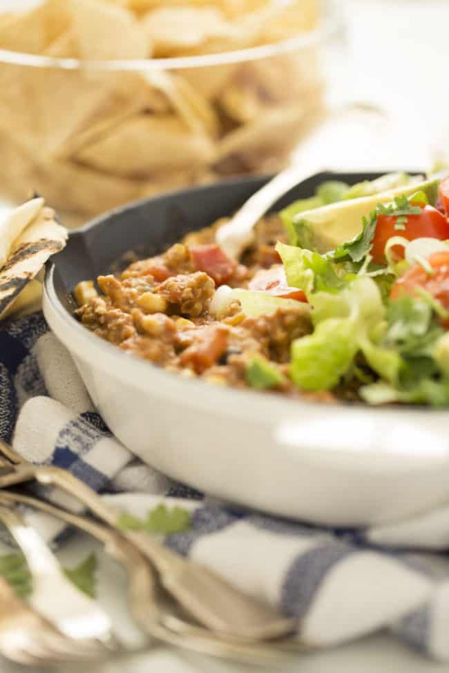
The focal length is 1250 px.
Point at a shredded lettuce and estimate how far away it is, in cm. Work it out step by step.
Pixel: (344, 337)
Endpoints: (300, 387), (380, 295)
Span in the image = √((380 - 300)² + (387 - 295)²) = 122 px
Actual span ≈ 5.2 cm
Distance from the camera = focal length × actual span / span in the image = 1250 × 5.2 / 122 = 53.3 cm
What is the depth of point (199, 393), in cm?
49.4
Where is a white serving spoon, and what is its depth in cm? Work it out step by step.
Pixel: (310, 163)
Endpoints: (219, 243), (379, 108)
Span in the image = √((379 - 219)² + (243 - 108)²) = 209 px
Actual span ≈ 15.1 cm
Distance from the camera = focal length × actual span / span in the image = 1250 × 15.1 / 209 = 90.3 cm
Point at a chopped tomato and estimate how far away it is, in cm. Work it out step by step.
Pixel: (275, 284)
Endpoints: (255, 275), (307, 299)
Span in the image = √((307 - 255)² + (299 - 275)²) = 57 px
Actual span ≈ 2.8 cm
Distance from the camera = focal length × actual span / span in the image = 1250 × 2.8 / 57 = 61.4 cm
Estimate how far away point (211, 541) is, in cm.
50.4
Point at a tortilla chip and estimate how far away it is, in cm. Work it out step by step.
Pixel: (148, 148)
Endpoints: (76, 154), (210, 142)
Span in the image = √((210 - 76)² + (154 - 142)²) = 135 px
Actual span ≈ 8.9 cm
Distance from the camera = focal length × actual span / span in the image = 1250 × 8.9 / 135 = 82.4 cm
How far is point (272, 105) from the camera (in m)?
0.86
